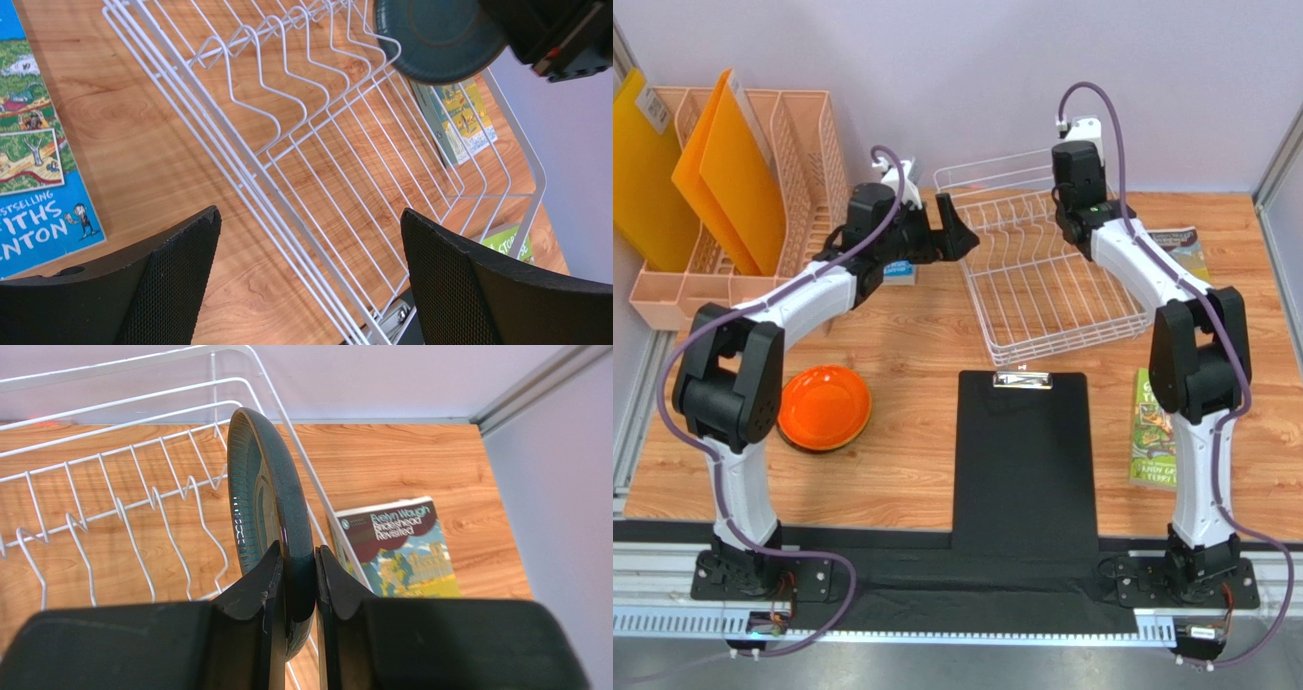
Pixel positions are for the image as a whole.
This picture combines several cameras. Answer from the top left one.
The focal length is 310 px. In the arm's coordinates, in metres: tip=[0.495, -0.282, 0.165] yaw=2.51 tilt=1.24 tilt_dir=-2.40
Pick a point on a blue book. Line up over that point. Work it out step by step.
Blue book: pixel (35, 165)
Going straight down, the gripper lands at: (224, 240)
Error right in the image ≈ -0.133 m
Error up in the image ≈ 0.036 m
Image right, in the arm's axes = (cos(yaw), sin(yaw)) = (cos(2.51), sin(2.51)) = (-0.807, 0.590)
Image up, in the arm's axes = (-sin(yaw), cos(yaw)) = (-0.590, -0.807)
Move = error right × image right + error up × image up = -0.133 × (-0.807, 0.590) + 0.036 × (-0.590, -0.807) = (0.086, -0.108) m
New position = tip + move = (0.495, -0.282) + (0.086, -0.108) = (0.581, -0.390) m
Distance to move = √(0.086² + (-0.108)²) = 0.138 m
Lined up to begin with (within 0.02 m)? 0.138 ≥ 0.02, so no
